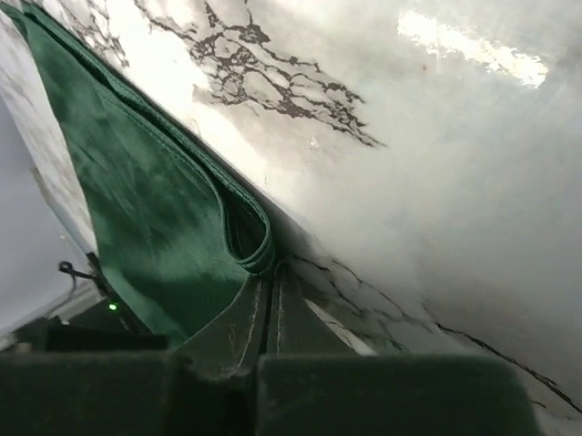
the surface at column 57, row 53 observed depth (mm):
218
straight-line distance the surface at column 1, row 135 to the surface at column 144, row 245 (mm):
471
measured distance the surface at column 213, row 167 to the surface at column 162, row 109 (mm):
37
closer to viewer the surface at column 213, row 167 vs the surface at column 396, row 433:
surface at column 396, row 433
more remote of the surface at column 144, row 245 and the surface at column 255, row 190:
surface at column 144, row 245
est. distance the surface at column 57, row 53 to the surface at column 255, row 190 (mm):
152
